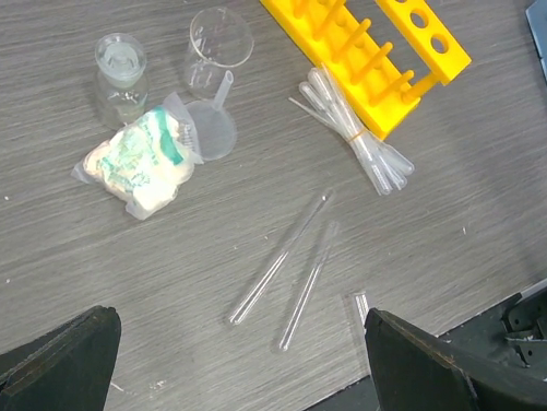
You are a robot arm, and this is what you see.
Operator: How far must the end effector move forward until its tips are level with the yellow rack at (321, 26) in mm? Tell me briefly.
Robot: Approx. 404 millimeters.
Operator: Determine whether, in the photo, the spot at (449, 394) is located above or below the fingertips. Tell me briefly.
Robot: In the photo, the spot at (449, 394) is below the fingertips.
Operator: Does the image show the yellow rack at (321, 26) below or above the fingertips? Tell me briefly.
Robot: In the image, the yellow rack at (321, 26) is above the fingertips.
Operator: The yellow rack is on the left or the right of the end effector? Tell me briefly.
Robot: Hmm, right.
